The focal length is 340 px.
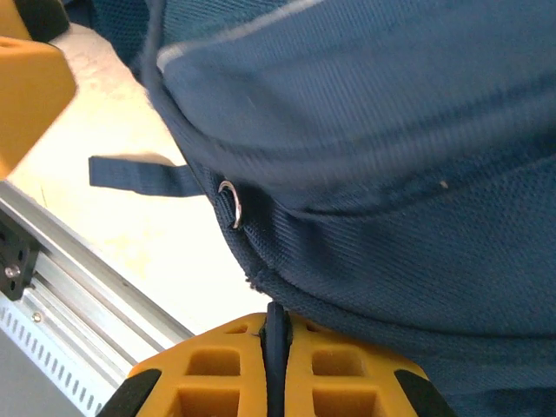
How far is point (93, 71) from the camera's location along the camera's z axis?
27.9cm

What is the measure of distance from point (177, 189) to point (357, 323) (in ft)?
0.632

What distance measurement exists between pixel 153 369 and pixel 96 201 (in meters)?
0.263

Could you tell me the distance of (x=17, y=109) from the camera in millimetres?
95

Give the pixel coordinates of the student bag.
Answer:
(391, 130)

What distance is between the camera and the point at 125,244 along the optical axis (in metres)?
0.280

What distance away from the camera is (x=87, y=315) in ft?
1.007

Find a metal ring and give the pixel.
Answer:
(230,202)

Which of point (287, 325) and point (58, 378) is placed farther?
point (58, 378)

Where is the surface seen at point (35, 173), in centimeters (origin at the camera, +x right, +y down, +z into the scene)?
(-22.8, -3.1, 32.1)

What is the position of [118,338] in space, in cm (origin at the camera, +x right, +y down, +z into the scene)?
(-13.6, 11.4, 29.3)

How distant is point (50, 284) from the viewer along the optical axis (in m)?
0.326

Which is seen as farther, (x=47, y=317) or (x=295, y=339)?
(x=47, y=317)

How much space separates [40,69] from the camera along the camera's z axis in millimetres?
99

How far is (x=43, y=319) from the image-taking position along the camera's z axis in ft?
1.091

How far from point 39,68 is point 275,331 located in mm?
99

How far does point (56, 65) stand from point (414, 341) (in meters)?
0.126

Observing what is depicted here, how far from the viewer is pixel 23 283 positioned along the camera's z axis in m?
0.334

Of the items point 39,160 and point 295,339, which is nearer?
point 295,339
